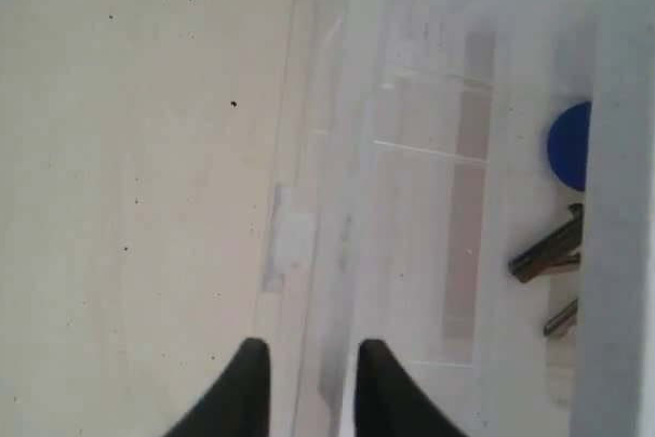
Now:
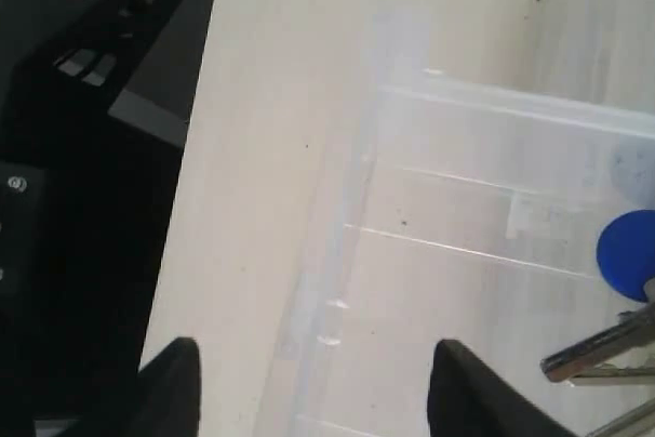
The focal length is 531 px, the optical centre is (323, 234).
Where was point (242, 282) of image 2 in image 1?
[42, 183]
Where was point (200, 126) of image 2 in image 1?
out of view
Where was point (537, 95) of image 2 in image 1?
out of view
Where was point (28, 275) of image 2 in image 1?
out of view
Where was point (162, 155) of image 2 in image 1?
out of view
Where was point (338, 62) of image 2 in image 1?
out of view
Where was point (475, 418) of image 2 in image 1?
on the gripper
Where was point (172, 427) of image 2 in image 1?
on the gripper
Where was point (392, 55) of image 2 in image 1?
out of view
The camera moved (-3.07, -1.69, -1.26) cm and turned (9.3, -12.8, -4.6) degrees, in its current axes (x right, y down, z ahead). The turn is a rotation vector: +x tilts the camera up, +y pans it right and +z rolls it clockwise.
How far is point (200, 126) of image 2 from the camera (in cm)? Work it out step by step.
Same point in image 1: out of view, so can't triangulate
Depth: about 33.3 cm
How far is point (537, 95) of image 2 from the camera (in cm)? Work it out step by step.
Same point in image 1: out of view, so can't triangulate
Depth: about 35.1 cm
